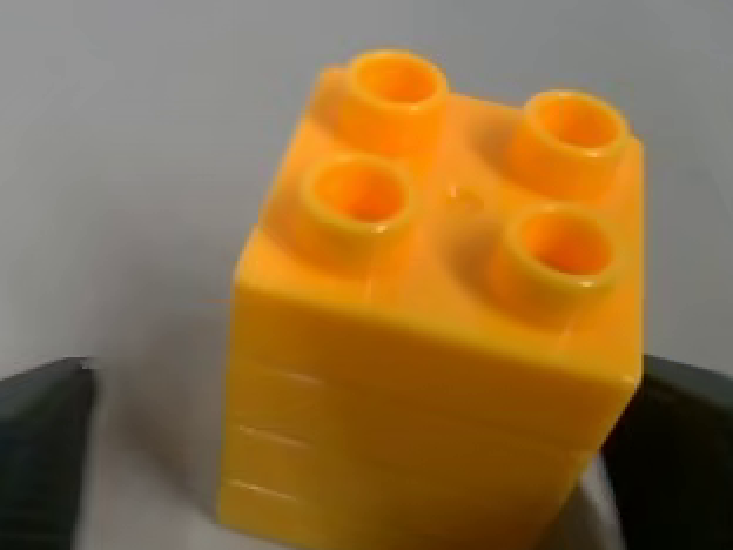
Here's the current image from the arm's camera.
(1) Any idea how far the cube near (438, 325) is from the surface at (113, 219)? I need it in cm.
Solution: 6 centimeters.
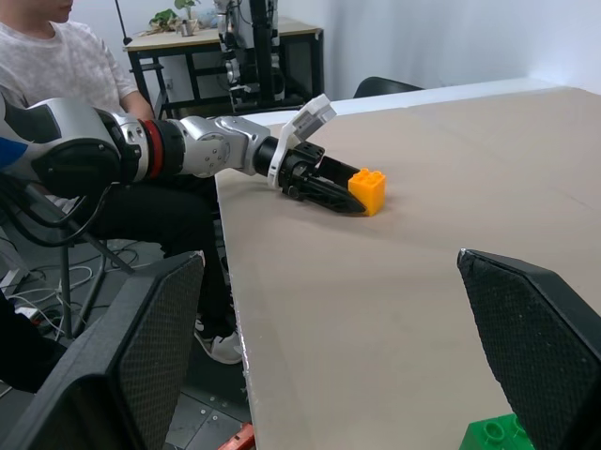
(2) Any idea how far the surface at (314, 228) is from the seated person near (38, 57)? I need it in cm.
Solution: 89 centimeters.
